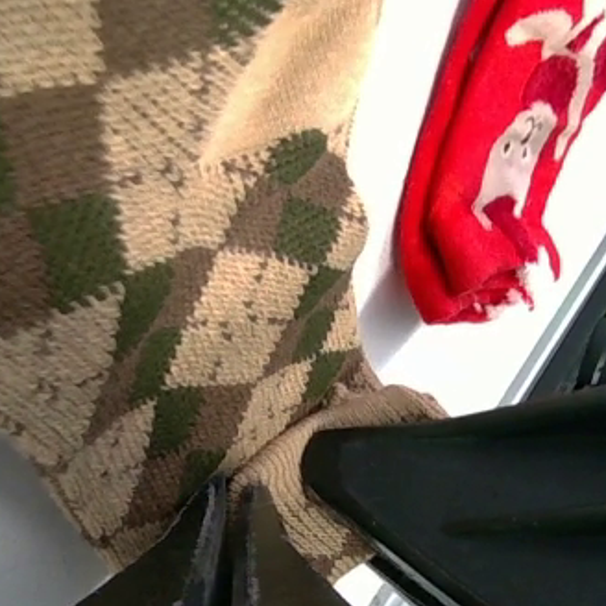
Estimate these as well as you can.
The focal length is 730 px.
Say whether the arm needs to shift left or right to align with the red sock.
Right
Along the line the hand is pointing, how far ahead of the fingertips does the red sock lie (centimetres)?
9.8 cm
